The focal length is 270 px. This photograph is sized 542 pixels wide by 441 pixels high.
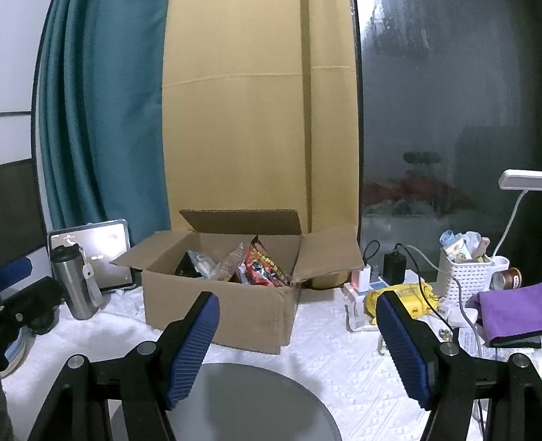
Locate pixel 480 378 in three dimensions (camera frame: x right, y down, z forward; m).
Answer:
(0.063, 0.050, 0.052)

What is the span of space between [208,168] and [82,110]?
413 mm

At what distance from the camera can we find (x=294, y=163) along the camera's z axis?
59.4 cm

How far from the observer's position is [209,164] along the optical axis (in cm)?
59.1

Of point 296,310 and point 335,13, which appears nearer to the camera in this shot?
point 335,13

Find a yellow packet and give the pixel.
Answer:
[406,300]

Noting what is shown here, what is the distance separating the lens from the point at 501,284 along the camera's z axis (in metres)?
0.412

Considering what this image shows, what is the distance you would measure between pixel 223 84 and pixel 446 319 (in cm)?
66.8

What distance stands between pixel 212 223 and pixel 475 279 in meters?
0.588

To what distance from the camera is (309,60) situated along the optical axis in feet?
1.480

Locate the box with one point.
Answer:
(219, 317)

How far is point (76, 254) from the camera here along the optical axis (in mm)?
453

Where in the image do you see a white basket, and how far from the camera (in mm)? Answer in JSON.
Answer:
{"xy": [467, 274], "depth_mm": 419}

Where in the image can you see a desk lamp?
(528,181)

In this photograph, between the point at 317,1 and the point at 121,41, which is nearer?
the point at 317,1

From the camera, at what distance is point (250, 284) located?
45.1 centimetres

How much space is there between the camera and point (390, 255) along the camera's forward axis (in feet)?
1.776

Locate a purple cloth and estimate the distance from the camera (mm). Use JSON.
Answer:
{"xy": [519, 317], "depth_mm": 301}

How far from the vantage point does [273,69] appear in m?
0.517

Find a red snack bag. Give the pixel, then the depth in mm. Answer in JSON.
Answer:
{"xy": [265, 266], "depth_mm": 459}

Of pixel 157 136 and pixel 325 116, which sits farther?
pixel 157 136

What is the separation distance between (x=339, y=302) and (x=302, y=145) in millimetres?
357

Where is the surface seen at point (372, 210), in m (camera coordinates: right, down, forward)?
(0.323, -0.034, 0.817)
